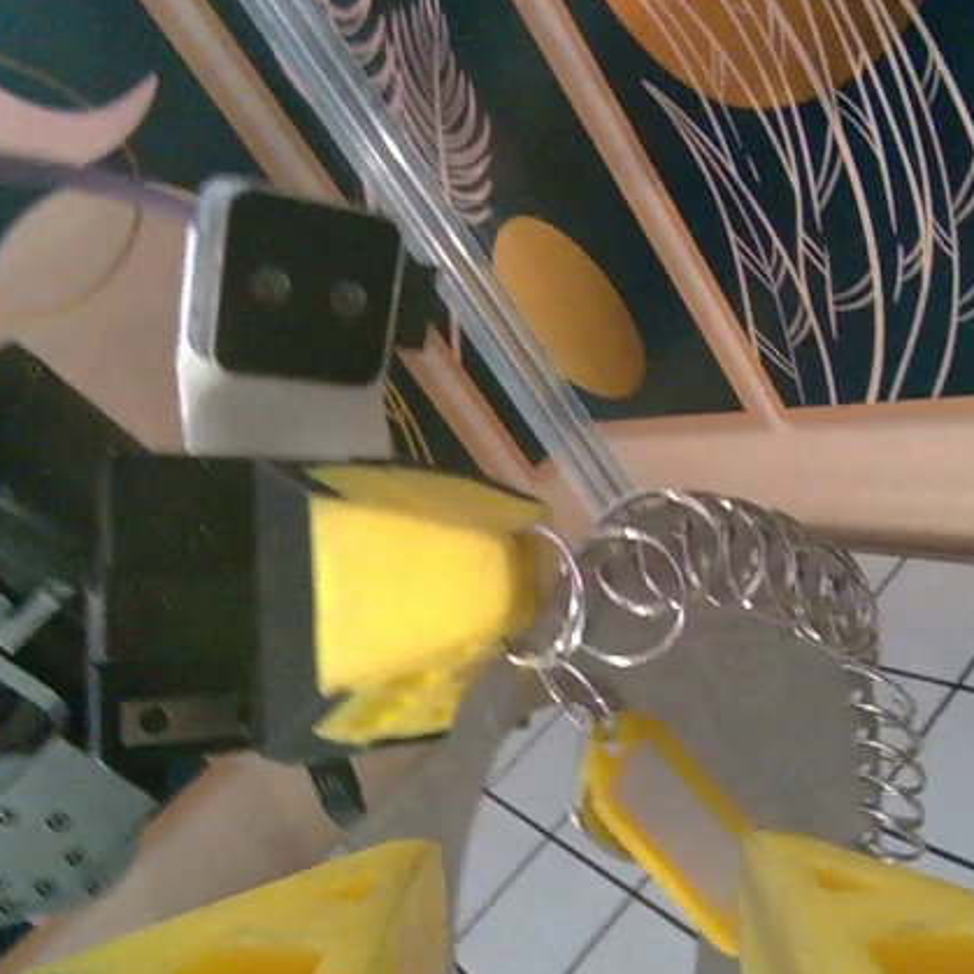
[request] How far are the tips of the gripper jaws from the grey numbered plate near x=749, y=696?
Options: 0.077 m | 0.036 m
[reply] 0.077 m
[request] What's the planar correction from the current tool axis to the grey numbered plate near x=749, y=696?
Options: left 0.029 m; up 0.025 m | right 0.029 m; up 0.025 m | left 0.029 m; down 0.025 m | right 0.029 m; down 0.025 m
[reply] right 0.029 m; down 0.025 m
